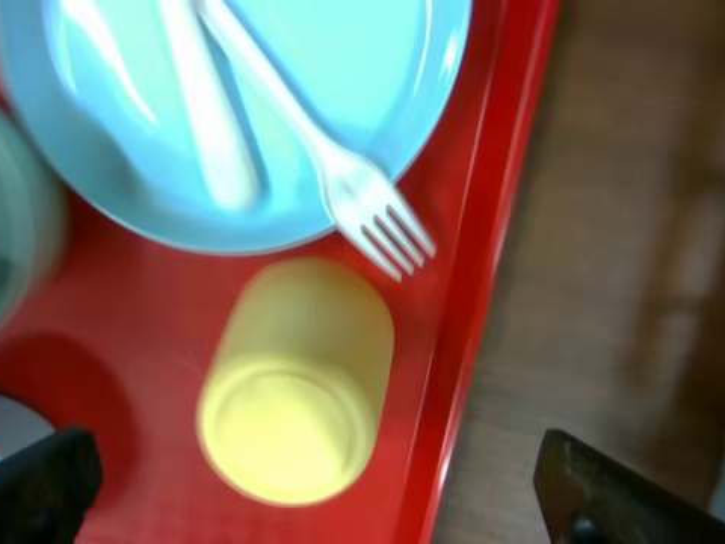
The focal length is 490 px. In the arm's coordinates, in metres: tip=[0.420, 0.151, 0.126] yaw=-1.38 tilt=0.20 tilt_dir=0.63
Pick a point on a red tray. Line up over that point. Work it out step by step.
Red tray: at (97, 355)
Spot straight below the gripper: (331, 324)
Error right in the image ≈ -0.124 m
Error up in the image ≈ -0.046 m
Image right, in the arm's axes = (cos(yaw), sin(yaw)) = (cos(-1.38), sin(-1.38)) = (0.190, -0.982)
Image up, in the arm's axes = (-sin(yaw), cos(yaw)) = (0.982, 0.190)
Move = error right × image right + error up × image up = -0.124 × (0.190, -0.982) + (-0.046) × (0.982, 0.190) = (-0.069, 0.113) m
Target = tip + move = (0.420, 0.151) + (-0.069, 0.113) = (0.351, 0.264) m
Length of the move = √((-0.069)² + 0.113²) = 0.132 m
Lined up before the move (within 0.02 m)? 0.132 ≥ 0.02, so no
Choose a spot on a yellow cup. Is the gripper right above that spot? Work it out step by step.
Yellow cup: at (292, 399)
Spot straight below the gripper: (331, 324)
Error right in the image ≈ -0.010 m
Error up in the image ≈ -0.016 m
Image right, in the arm's axes = (cos(yaw), sin(yaw)) = (cos(-1.38), sin(-1.38)) = (0.190, -0.982)
Image up, in the arm's axes = (-sin(yaw), cos(yaw)) = (0.982, 0.190)
Move = error right × image right + error up × image up = -0.010 × (0.190, -0.982) + (-0.016) × (0.982, 0.190) = (-0.018, 0.007) m
Target = tip + move = (0.420, 0.151) + (-0.018, 0.007) = (0.402, 0.158) m
Length of the move = √((-0.018)² + 0.007²) = 0.019 m
Lined up (within 0.02 m)? 0.019 < 0.02, so yes
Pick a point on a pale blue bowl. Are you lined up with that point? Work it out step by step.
Pale blue bowl: at (366, 55)
Spot straight below the gripper: (331, 324)
Error right in the image ≈ 0.010 m
Error up in the image ≈ 0.093 m
Image right, in the arm's axes = (cos(yaw), sin(yaw)) = (cos(-1.38), sin(-1.38)) = (0.190, -0.982)
Image up, in the arm's axes = (-sin(yaw), cos(yaw)) = (0.982, 0.190)
Move = error right × image right + error up × image up = 0.010 × (0.190, -0.982) + 0.093 × (0.982, 0.190) = (0.093, 0.008) m
Target = tip + move = (0.420, 0.151) + (0.093, 0.008) = (0.513, 0.159) m
Length of the move = √(0.093² + 0.008²) = 0.093 m
Lined up (within 0.02 m)? 0.093 ≥ 0.02, so no
